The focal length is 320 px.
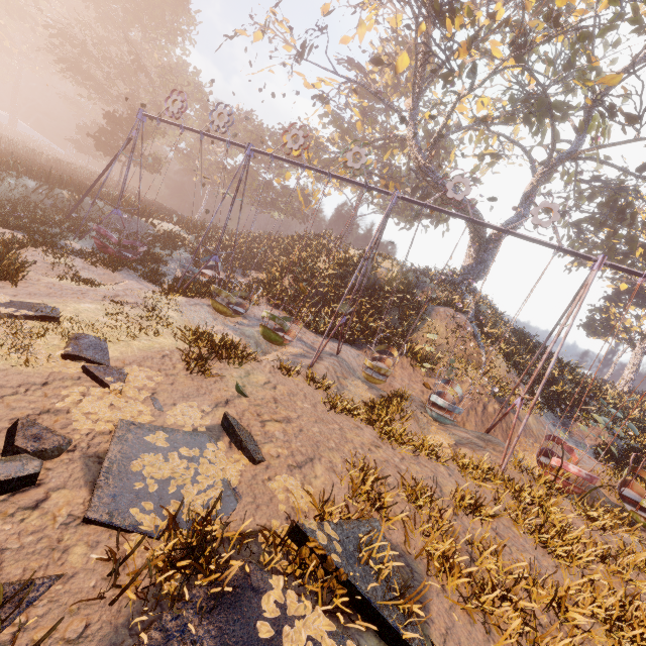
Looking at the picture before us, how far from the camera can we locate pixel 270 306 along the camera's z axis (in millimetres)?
16766

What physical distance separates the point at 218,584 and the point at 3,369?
468 cm

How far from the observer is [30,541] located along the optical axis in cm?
302

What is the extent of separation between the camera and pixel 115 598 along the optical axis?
9.09 feet

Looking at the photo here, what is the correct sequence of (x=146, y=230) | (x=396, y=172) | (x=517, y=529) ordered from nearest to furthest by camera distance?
(x=517, y=529) < (x=146, y=230) < (x=396, y=172)

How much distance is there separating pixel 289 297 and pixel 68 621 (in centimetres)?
1518

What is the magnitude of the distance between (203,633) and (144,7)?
60.1m

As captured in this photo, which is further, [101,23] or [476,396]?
[101,23]

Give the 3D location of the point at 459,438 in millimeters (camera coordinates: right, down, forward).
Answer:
(4291, 3626, 10133)

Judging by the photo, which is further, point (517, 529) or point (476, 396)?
point (476, 396)

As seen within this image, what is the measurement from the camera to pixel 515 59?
17234mm

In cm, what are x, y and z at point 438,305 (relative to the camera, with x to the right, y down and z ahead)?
(684, -105, 1911)

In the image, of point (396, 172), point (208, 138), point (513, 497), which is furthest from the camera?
point (208, 138)

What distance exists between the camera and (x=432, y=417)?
10.3 meters

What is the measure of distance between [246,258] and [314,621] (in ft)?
82.1

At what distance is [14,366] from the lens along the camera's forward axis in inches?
202

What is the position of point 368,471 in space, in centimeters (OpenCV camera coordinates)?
(79, 257, 558)

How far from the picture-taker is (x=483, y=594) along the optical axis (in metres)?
4.27

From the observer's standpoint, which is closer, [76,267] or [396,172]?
[76,267]

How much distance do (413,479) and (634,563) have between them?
4.82 metres

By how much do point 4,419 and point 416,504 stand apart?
6.21m

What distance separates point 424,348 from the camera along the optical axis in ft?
55.0

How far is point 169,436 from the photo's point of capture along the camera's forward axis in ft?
15.7
